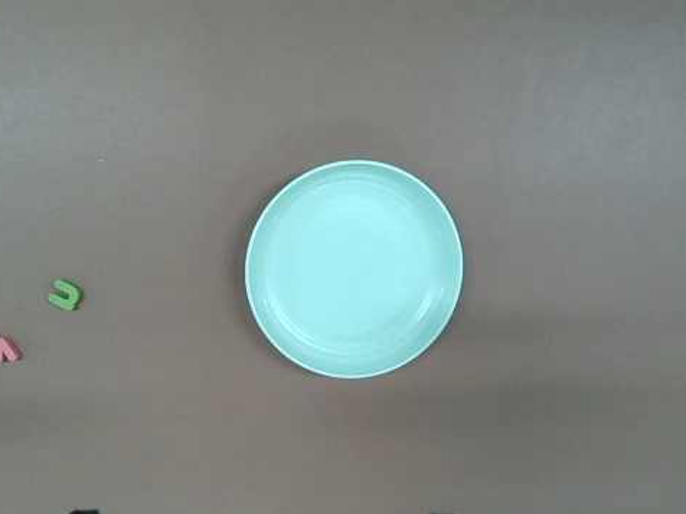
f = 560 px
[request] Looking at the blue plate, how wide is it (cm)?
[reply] 19.7 cm
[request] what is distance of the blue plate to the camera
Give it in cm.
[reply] 52.0 cm
